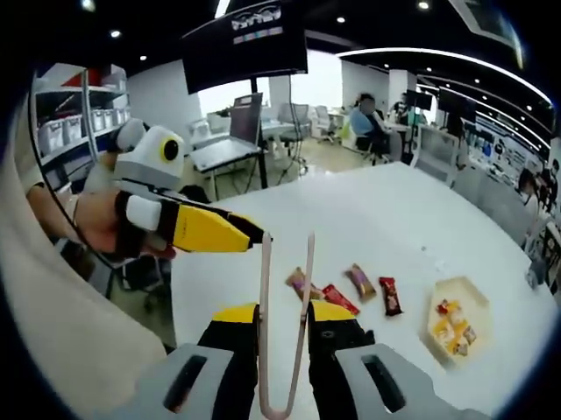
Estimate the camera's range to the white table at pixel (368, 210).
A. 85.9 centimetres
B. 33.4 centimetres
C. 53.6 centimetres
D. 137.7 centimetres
C.
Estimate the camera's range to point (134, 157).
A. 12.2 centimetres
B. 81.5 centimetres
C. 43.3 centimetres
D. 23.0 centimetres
A.
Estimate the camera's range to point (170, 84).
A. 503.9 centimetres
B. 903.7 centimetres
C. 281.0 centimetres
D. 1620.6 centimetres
C.
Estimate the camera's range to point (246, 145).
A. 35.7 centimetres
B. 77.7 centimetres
B.
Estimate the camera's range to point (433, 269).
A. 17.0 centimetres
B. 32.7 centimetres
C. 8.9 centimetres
B.
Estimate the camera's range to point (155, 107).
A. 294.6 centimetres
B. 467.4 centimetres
A.
